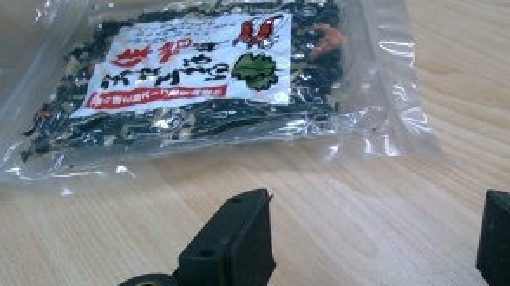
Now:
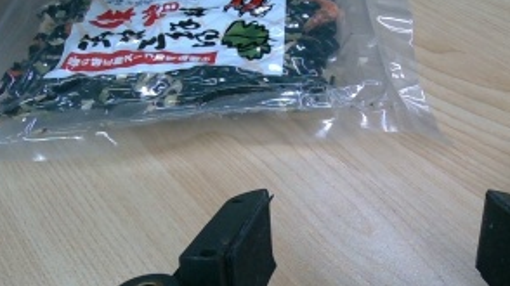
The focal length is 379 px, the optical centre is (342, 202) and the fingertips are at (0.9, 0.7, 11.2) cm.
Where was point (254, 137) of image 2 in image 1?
[264, 165]
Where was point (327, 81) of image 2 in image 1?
[332, 107]
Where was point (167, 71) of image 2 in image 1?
[181, 106]
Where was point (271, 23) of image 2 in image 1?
[278, 54]
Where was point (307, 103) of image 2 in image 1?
[313, 130]
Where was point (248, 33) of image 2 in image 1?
[256, 65]
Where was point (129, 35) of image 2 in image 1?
[146, 73]
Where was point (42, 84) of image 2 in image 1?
[69, 123]
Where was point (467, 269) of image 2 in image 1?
out of view
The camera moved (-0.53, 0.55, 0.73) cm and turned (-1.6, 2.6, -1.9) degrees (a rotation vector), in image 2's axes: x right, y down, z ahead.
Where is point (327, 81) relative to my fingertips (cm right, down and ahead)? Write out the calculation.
In image 1: (332, 107)
Lens distortion: small
With the camera's turn undone = (332, 107) rotated by (1.6, -2.6, 1.9) degrees = (318, 95)
Parallax in y = 95 - 81 = 14 px
Pixels from centre = 95 - 202 = -107 px
Depth = (focal length · move down - pixels from centre · move ahead) / parallax = (379 · 0.55 - (-107) · 0.73) / 14 = (208.45 - (-78.11)) / 14 = 286.56 / 14 = 20.5 cm
Right of the camera = (x - centre x) · depth / focal length = (327 - 342) · 20.5 / 379 = -0.8 cm
Down from the camera = (y - centre y) · depth / focal length = (81 - 202) · 20.5 / 379 = -6.5 cm
Offset = (right, down, depth) - fingertips = (-0.8, -6.5, 20.5) - (0.9, 0.7, 11.2) = (-1.7, -7.2, 9.3) cm
Between the fingers? no
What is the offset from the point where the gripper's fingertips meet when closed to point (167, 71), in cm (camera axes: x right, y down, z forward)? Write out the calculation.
In image 1: (181, 106)
Lens distortion: small
With the camera's turn undone = (181, 106) rotated by (1.6, -2.6, 1.9) degrees = (163, 87)
Parallax in y = 87 - 71 = 16 px
Pixels from centre = 87 - 202 = -115 px
Depth = (focal length · move down - pixels from centre · move ahead) / parallax = (379 · 0.55 - (-115) · 0.73) / 16 = (208.45 - (-83.95)) / 16 = 292.4 / 16 = 18.3 cm
Right of the camera = (x - centre x) · depth / focal length = (167 - 342) · 18.3 / 379 = -8.4 cm
Down from the camera = (y - centre y) · depth / focal length = (71 - 202) · 18.3 / 379 = -6.3 cm
Offset = (right, down, depth) - fingertips = (-8.4, -6.3, 18.3) - (0.9, 0.7, 11.2) = (-9.3, -7.0, 7.1) cm
Between the fingers? no
